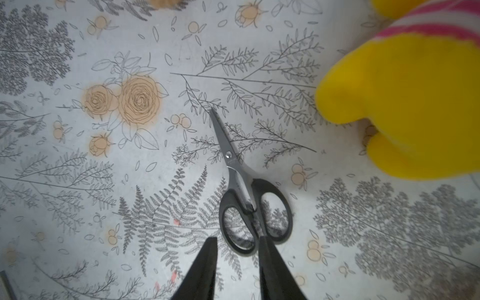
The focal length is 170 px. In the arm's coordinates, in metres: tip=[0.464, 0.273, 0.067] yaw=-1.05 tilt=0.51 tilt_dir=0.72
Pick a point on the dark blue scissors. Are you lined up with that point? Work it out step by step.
Dark blue scissors: pixel (235, 200)
Where the gripper would land: (243, 218)
Error right in the image: about -0.007 m
Error up in the image: about 0.013 m
Image right, in the arm's axes = (cos(yaw), sin(yaw)) = (cos(-1.05), sin(-1.05)) = (0.498, -0.867)
Image up, in the arm's axes = (-sin(yaw), cos(yaw)) = (0.867, 0.498)
Move = error right * image right + error up * image up = -0.007 * (0.498, -0.867) + 0.013 * (0.867, 0.498) = (0.008, 0.013) m
New position = tip + move = (0.464, 0.273) + (0.008, 0.013) = (0.472, 0.286) m
Distance to move = sqrt(0.008^2 + 0.013^2) = 0.015 m
Lined up (within 0.02 m)? 0.015 < 0.02, so yes
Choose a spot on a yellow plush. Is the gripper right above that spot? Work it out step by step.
Yellow plush: pixel (405, 81)
Where the gripper would land: (243, 218)
Error right in the image: about 0.074 m
Error up in the image: about 0.079 m
Image right, in the arm's axes = (cos(yaw), sin(yaw)) = (cos(-1.05), sin(-1.05)) = (0.498, -0.867)
Image up, in the arm's axes = (-sin(yaw), cos(yaw)) = (0.867, 0.498)
Move = error right * image right + error up * image up = 0.074 * (0.498, -0.867) + 0.079 * (0.867, 0.498) = (0.105, -0.025) m
New position = tip + move = (0.464, 0.273) + (0.105, -0.025) = (0.569, 0.248) m
Distance to move = sqrt(0.105^2 + (-0.025)^2) = 0.108 m
Lined up (within 0.02 m)? 0.108 >= 0.02, so no
